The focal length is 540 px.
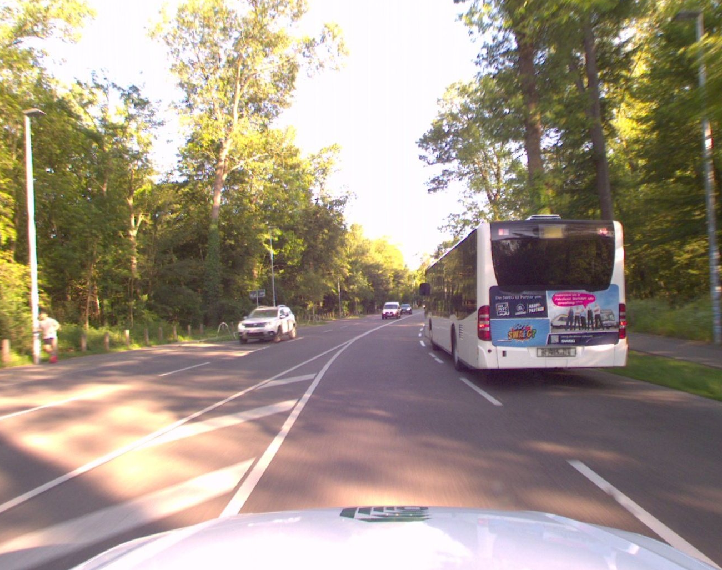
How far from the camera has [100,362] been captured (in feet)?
60.4

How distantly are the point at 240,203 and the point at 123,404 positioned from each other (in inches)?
1692

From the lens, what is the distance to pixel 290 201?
181 ft

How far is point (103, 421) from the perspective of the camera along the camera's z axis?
305 inches

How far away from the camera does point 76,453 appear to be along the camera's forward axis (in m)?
6.02

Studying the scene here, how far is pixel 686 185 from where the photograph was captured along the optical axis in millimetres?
24592

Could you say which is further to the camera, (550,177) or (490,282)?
(550,177)

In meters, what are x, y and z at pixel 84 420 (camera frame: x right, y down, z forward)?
(-3.97, 1.94, 7.82)

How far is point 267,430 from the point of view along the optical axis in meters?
6.77

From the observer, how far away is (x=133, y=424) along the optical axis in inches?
299

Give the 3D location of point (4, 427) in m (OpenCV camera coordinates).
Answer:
(-4.88, 1.94, 7.50)

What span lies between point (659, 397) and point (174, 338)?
2796 cm

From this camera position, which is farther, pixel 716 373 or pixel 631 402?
pixel 716 373

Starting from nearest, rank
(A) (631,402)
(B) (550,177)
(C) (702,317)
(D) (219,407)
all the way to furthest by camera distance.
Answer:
(A) (631,402), (D) (219,407), (C) (702,317), (B) (550,177)

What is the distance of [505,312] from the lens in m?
8.20

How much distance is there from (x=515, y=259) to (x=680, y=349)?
8.08 meters

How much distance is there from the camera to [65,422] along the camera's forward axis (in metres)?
7.83

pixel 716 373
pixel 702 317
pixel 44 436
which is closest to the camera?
pixel 44 436

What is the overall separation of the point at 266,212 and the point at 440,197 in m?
22.8

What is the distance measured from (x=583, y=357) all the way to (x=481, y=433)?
281 cm

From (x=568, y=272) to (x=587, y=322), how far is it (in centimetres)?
81

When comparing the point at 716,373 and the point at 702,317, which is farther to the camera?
the point at 702,317

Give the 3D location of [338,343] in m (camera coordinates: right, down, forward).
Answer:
(-0.91, 2.44, 22.58)
